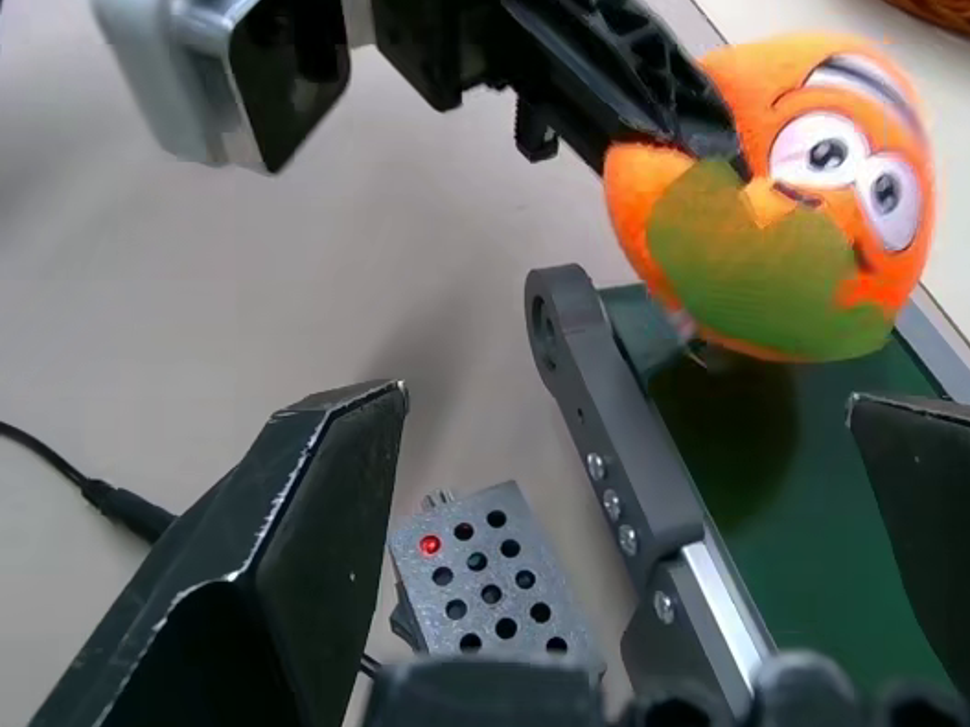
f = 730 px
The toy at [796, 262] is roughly 2.7 in across.
